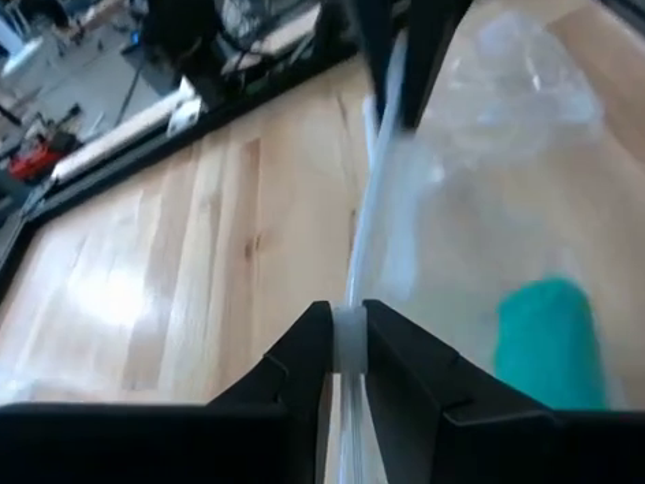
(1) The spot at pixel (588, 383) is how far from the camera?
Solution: 179 millimeters
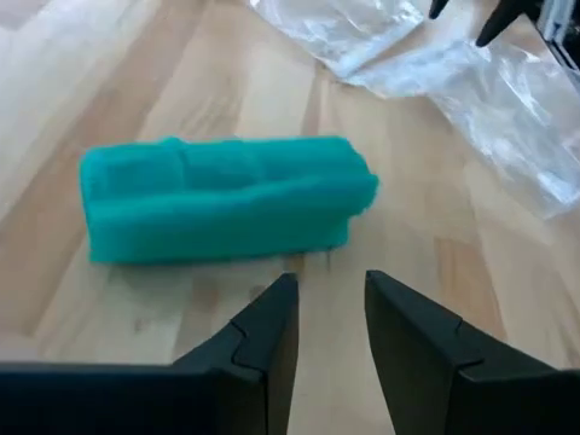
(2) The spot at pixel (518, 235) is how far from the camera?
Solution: 213 millimeters
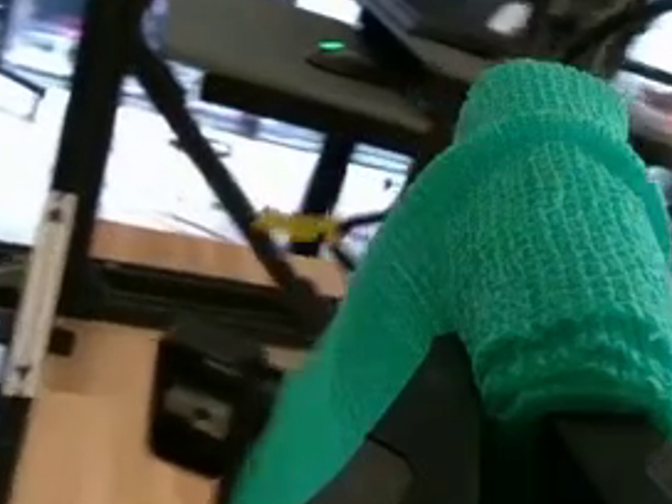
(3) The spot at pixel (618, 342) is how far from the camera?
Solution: 83 millimeters
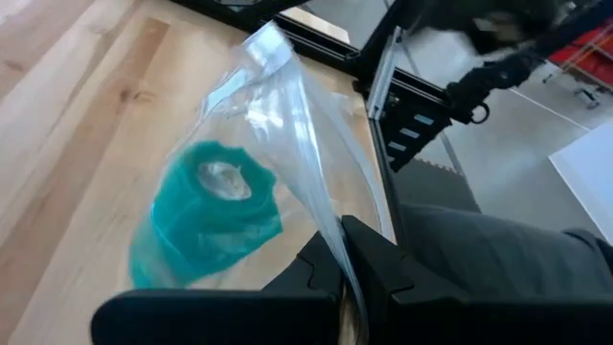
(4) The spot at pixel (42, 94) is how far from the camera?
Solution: 282 millimeters
